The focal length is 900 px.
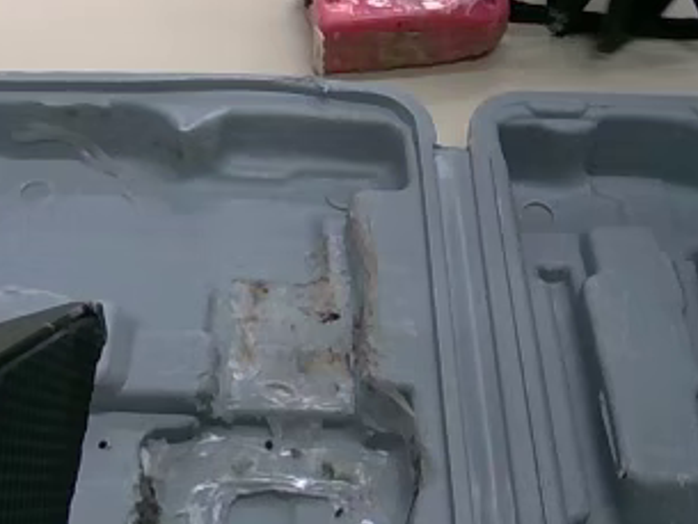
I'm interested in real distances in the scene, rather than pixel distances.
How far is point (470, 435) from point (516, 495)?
1.4 centimetres

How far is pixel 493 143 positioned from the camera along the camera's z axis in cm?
21.1

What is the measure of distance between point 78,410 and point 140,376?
0.090 m

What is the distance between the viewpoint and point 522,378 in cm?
17.6

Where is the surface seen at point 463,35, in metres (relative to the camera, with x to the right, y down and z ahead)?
(0.033, -0.066, 0.260)

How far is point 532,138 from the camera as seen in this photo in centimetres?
21.6

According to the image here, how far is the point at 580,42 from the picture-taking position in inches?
10.96

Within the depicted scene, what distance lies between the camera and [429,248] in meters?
0.195

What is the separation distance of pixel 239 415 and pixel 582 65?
15.8cm

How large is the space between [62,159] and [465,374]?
11.9 cm

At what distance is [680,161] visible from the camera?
221mm

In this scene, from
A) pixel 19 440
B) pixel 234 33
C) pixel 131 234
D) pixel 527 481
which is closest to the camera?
pixel 19 440

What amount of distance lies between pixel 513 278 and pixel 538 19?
0.123m

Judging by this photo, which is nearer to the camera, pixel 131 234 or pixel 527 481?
pixel 527 481

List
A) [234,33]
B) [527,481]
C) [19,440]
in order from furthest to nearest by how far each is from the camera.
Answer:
1. [234,33]
2. [527,481]
3. [19,440]

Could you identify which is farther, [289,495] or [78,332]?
[289,495]

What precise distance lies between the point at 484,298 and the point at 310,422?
44 millimetres

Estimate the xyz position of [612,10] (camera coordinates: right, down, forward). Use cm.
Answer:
(7.6, -7.4, 26.2)

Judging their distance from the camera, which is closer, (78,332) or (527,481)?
(78,332)

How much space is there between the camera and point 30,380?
7.9 cm

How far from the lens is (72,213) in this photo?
0.217 m

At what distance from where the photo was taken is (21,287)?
0.655 feet

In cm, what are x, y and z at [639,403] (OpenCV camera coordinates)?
(5.6, 2.7, 17.5)
